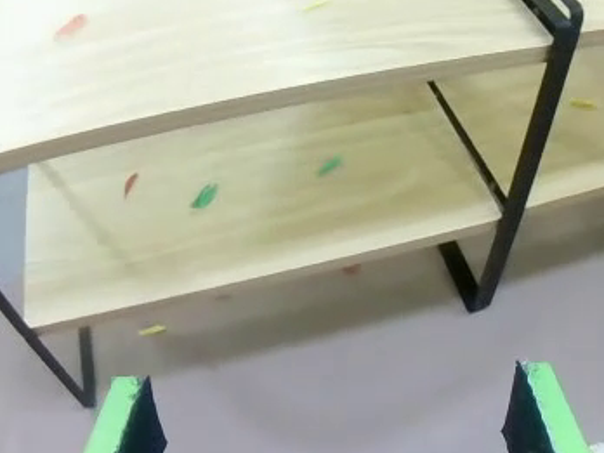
> Locate any shelves and estimate the distance from the camera (inches).
(287, 19), 15.0 in
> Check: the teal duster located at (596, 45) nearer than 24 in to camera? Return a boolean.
I can't see the teal duster here.
> What depth does the camera see the point at (361, 367) at?
It's roughly 23.8 in from the lens.
> Need depth of the point at (266, 424) from the camera.
Roughly 22.6 in from the viewpoint.
